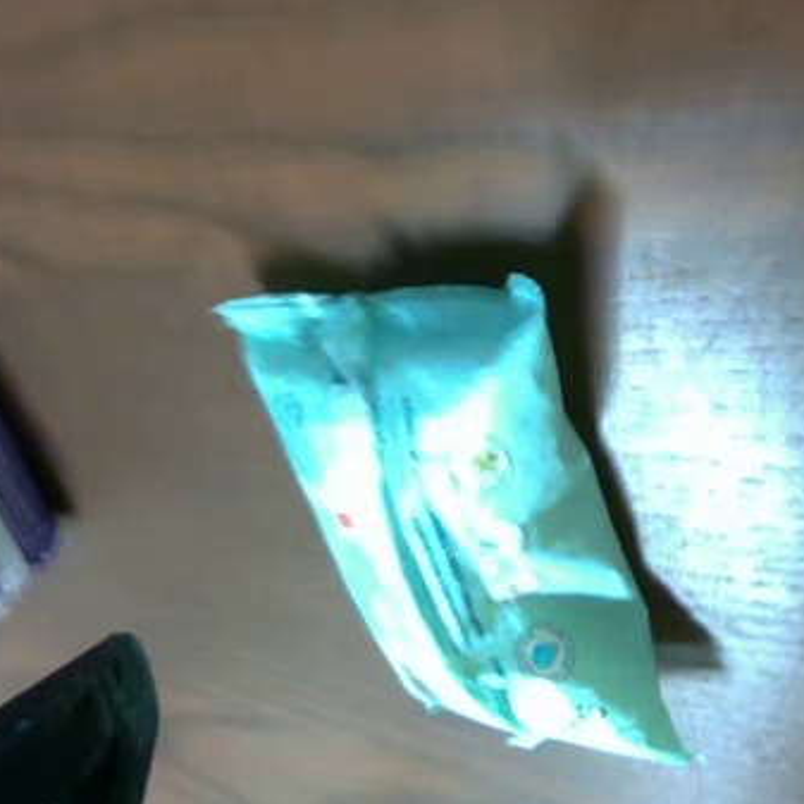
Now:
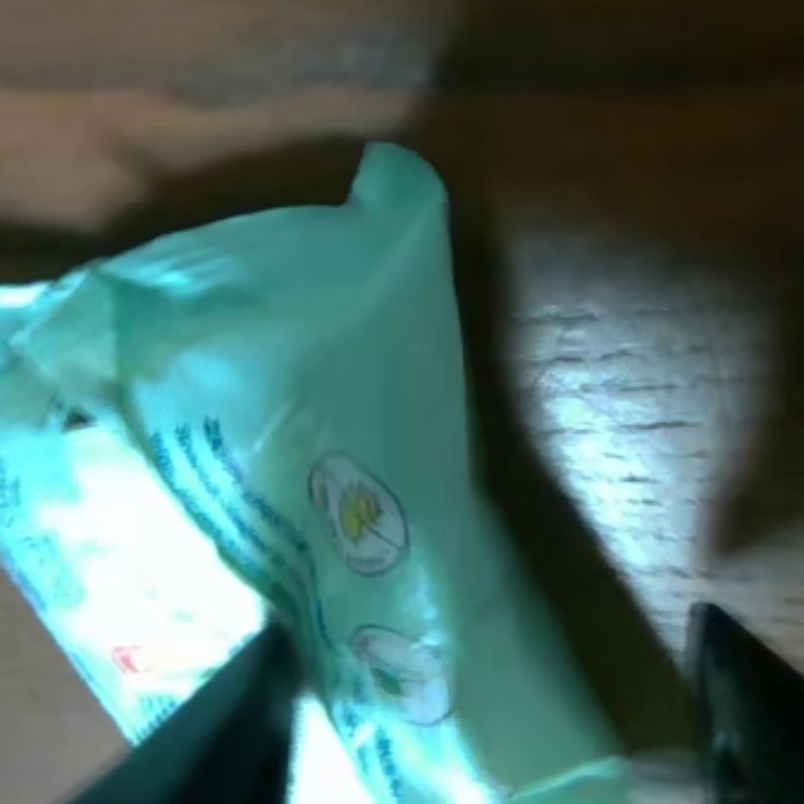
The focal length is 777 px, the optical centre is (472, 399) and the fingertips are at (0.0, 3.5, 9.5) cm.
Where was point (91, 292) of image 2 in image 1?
[359, 315]
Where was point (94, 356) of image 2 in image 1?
[354, 349]
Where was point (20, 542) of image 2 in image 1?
[295, 439]
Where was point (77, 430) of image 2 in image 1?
[337, 384]
